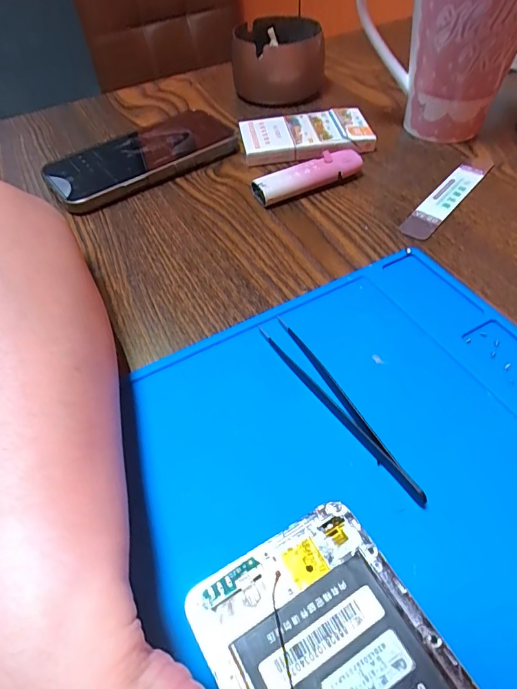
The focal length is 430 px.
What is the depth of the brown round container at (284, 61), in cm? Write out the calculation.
Opposite edges: (231, 61), (324, 61)
Real size parallel to the image plane ≈ 9.0 cm
Apparent size = 324 − 231 = 93 px
Depth = focal length × real size ÷ apparent size = 430 × 9.0 ÷ 93 = 41.6 cm
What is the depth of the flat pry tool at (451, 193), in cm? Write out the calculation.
Opposite edges: (485, 157), (410, 237)
Real size parallel to the image plane ≈ 7.8 cm
Apparent size = √((485 − 410)² + (237 − 157)²) = 110 px
Depth = focal length × real size ÷ apparent size = 430 × 7.8 ÷ 110 = 30.5 cm
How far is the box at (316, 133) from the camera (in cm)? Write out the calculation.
Opposite edges: (242, 143), (370, 127)
Real size parallel to the image plane ≈ 10.7 cm
Apparent size = √((370 − 242)² + (143 − 127)²) = 129 px
Depth = focal length × real size ÷ apparent size = 430 × 10.7 ÷ 129 = 35.7 cm
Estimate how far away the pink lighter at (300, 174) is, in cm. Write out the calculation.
Opposite edges: (253, 194), (360, 156)
Real size parallel to the image plane ≈ 8.4 cm
Apparent size = √((360 − 253)² + (194 − 156)²) = 114 px
Depth = focal length × real size ÷ apparent size = 430 × 8.4 ÷ 114 = 31.7 cm
